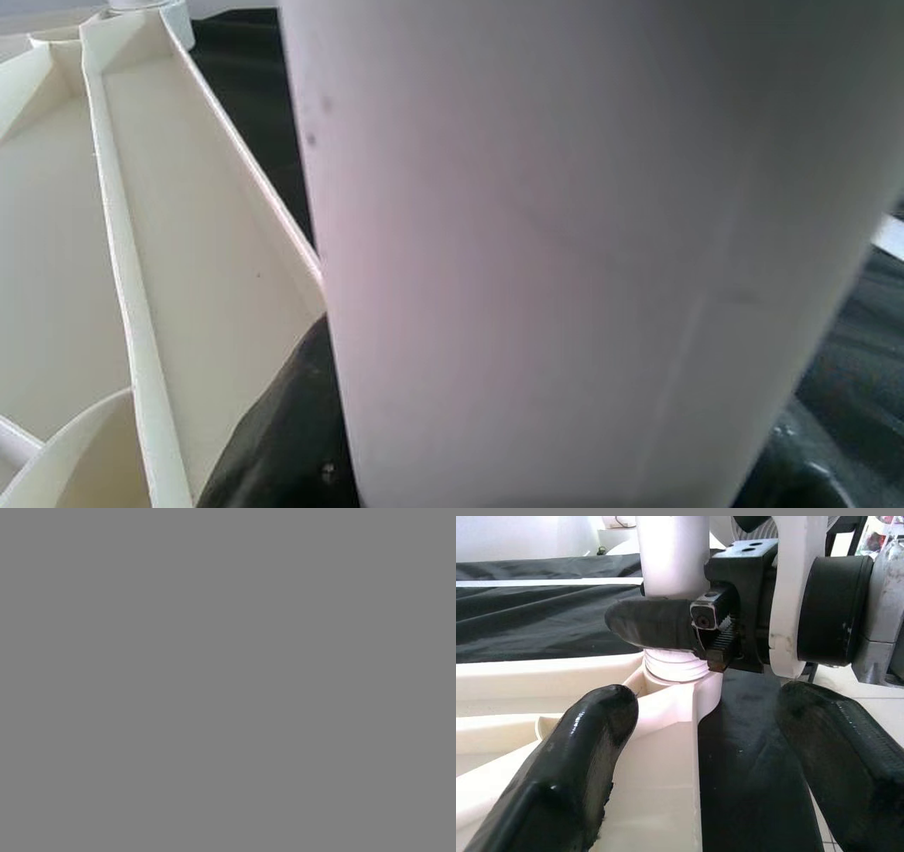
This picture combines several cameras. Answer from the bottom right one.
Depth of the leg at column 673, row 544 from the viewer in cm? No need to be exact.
approx. 13cm
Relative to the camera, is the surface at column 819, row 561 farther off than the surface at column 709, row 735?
no
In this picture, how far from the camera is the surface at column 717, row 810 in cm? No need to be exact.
approx. 16cm
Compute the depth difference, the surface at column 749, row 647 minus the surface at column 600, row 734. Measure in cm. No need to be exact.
approx. 5cm
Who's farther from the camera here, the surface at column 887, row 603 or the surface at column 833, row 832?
the surface at column 887, row 603
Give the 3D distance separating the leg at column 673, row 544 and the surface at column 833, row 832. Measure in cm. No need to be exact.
approx. 13cm
